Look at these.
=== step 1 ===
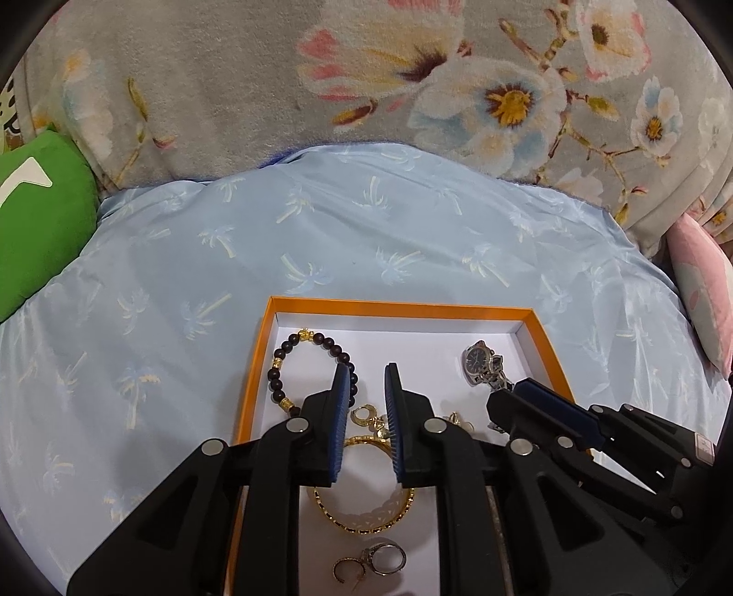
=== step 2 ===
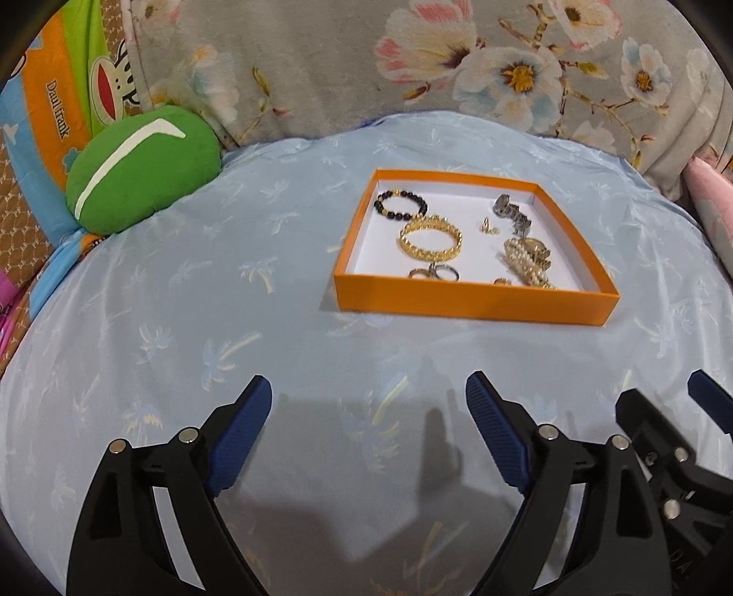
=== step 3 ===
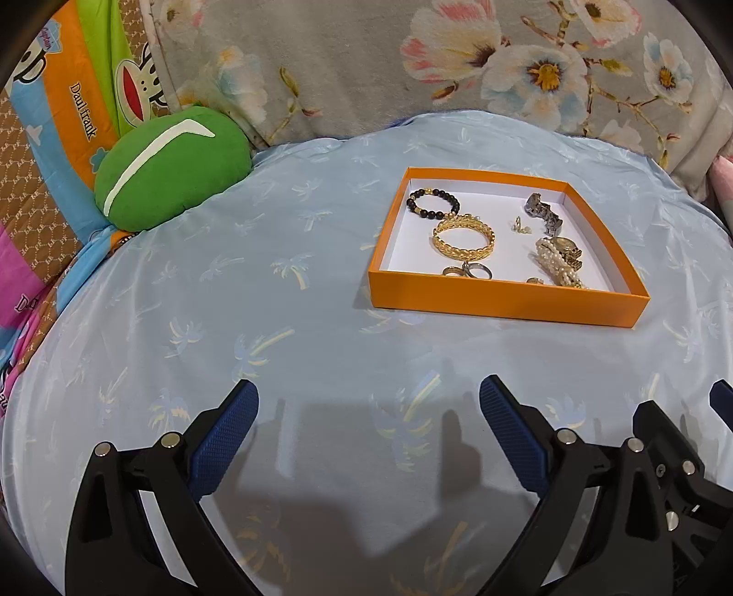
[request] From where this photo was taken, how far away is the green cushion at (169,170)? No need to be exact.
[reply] Around 393 mm.
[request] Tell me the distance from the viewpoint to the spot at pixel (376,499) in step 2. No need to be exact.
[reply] About 105 mm from the camera.
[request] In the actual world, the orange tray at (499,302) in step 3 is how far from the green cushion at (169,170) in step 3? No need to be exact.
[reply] 562 mm or so.
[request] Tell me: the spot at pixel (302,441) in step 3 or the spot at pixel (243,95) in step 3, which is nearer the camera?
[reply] Should be the spot at pixel (302,441) in step 3.
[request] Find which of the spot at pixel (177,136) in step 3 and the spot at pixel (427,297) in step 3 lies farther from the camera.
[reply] The spot at pixel (177,136) in step 3 lies farther out.
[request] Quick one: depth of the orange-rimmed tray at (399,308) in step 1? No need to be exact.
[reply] 196 mm from the camera.
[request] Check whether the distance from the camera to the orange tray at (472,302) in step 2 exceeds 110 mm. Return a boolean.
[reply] true
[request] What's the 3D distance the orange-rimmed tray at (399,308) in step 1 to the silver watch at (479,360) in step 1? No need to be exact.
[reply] My estimate is 69 mm.
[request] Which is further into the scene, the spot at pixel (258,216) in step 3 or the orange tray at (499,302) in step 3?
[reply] Farther: the spot at pixel (258,216) in step 3
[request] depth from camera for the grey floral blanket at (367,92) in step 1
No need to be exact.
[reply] Its depth is about 263 mm.
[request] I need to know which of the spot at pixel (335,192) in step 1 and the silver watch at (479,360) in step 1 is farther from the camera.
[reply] I'd go with the spot at pixel (335,192) in step 1.
